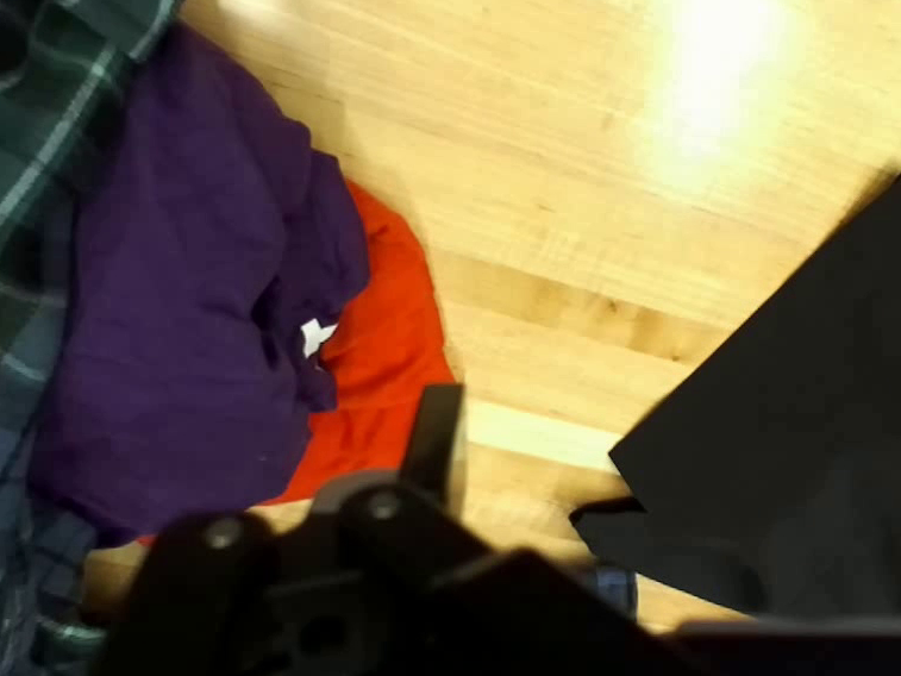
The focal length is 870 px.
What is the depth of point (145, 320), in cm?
30.9
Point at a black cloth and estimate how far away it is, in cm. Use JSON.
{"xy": [783, 519], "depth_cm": 49.2}
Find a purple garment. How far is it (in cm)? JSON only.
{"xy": [218, 236], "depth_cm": 31.0}
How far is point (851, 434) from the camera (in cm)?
48.9
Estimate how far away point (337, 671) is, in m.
0.114
